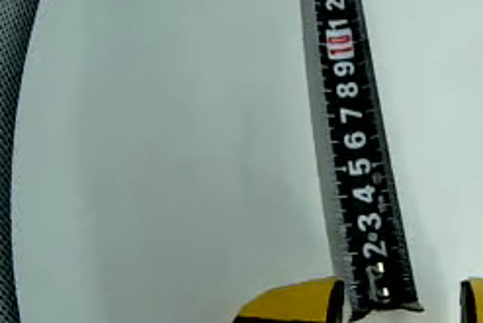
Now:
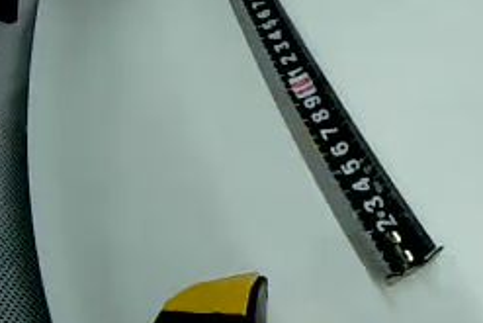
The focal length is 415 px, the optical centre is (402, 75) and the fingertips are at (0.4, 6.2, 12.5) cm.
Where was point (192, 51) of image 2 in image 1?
out of view
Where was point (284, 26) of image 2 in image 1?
out of view
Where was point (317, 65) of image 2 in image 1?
[364, 24]
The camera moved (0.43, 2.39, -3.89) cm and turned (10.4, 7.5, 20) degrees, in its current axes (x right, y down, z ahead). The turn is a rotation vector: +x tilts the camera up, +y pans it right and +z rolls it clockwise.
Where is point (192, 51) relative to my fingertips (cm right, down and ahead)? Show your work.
In image 1: out of view, so can't triangulate
Estimated depth ≈ 23.0 cm
Right of the camera ≈ -12.8 cm
Down from the camera ≈ -1.4 cm
From the fingertips = (right, down, depth) − fingertips = (-12.8, -1.4, 23.0) − (0.4, 6.2, 12.5) = (-13.2, -7.6, 10.5) cm
Between the fingers? no
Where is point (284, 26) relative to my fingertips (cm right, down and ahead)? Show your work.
In image 1: out of view, so can't triangulate
Estimated depth ≈ 22.9 cm
Right of the camera ≈ -6.8 cm
Down from the camera ≈ -2.8 cm
From the fingertips = (right, down, depth) − fingertips = (-6.8, -2.8, 22.9) − (0.4, 6.2, 12.5) = (-7.2, -9.0, 10.4) cm
Between the fingers? no
